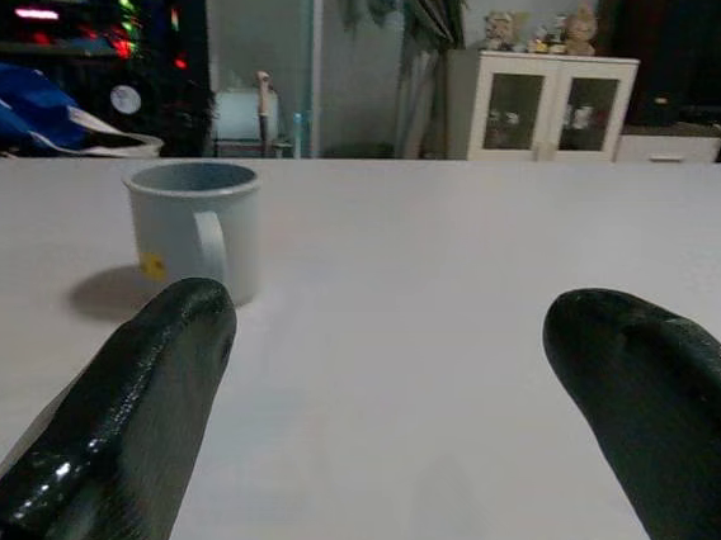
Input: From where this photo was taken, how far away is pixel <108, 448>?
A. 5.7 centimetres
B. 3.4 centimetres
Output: A. 5.7 centimetres
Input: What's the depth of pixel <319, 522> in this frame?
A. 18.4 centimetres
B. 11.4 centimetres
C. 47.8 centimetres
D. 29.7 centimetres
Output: A. 18.4 centimetres
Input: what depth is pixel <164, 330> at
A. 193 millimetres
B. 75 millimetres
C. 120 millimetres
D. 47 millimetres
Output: B. 75 millimetres
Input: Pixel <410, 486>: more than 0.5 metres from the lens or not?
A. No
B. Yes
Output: A. No
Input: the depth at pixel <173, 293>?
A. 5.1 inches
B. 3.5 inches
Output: B. 3.5 inches
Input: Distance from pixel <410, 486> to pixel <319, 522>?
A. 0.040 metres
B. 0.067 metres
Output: A. 0.040 metres
